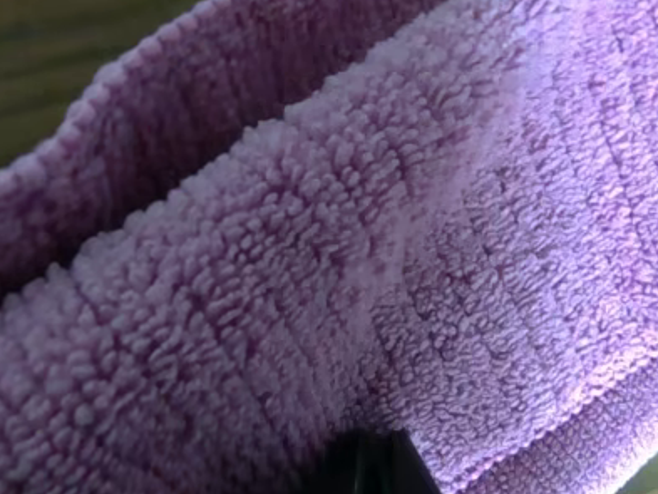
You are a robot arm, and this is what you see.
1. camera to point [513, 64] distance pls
85 mm
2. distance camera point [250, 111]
84 mm
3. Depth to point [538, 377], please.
94 mm
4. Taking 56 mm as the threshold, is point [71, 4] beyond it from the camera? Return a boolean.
true
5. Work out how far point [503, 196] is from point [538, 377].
33 mm
